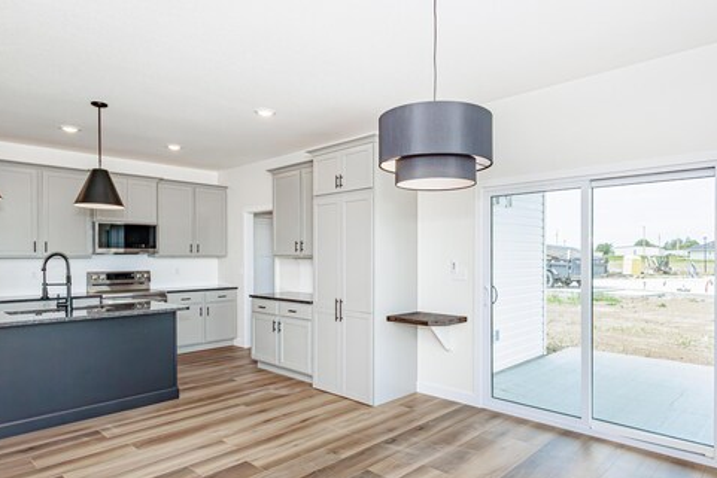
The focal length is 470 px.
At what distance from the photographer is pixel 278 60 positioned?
3.41m

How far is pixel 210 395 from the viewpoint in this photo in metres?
4.78

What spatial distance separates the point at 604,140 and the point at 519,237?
3.45 ft

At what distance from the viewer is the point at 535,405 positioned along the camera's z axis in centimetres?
386

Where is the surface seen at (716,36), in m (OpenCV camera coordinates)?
(2.25, -1.27, 2.83)

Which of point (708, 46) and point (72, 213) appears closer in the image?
point (708, 46)

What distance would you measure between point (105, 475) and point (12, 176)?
162 inches

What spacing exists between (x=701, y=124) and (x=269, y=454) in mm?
3695

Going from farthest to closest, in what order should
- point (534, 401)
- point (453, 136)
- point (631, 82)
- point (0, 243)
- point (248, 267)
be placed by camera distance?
point (248, 267) > point (0, 243) > point (534, 401) > point (631, 82) > point (453, 136)

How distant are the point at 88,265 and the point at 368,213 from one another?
13.7 ft

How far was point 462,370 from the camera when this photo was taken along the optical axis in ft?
14.3

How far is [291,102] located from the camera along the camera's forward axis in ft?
14.0

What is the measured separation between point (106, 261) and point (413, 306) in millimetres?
4365

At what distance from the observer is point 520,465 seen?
2992 mm

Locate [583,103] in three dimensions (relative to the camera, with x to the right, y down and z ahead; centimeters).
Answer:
(174, -104, 354)

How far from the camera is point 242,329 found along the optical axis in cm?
722

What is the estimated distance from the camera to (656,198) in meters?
3.27

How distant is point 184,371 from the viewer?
5.77 metres

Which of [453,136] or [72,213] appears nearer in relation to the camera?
[453,136]

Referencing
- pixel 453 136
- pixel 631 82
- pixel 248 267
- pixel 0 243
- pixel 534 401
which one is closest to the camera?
pixel 453 136

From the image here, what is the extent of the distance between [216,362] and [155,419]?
209 centimetres

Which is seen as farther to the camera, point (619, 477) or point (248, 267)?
point (248, 267)

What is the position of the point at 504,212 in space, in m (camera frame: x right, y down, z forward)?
(1.33, -0.24, 4.16)
